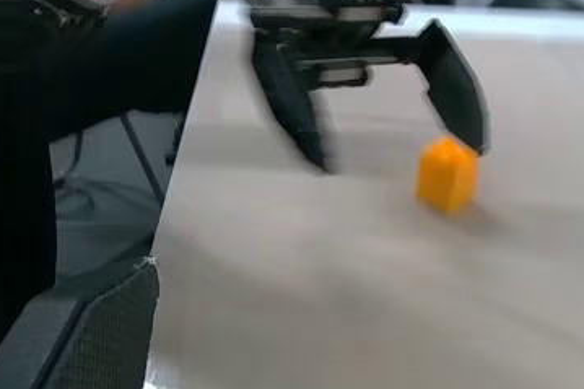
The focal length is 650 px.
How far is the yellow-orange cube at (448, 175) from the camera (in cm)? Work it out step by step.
Actual size ≈ 4.0 cm
Endpoints: (418, 168), (475, 182)
Size in pixels = √((475 − 418)² + (182 − 168)²) = 59 px
Depth = focal length × actual size ÷ size in pixels = 650 × 4.0 ÷ 59 = 44.1 cm
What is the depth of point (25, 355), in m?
0.07
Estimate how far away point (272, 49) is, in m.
0.30
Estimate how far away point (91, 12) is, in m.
0.38
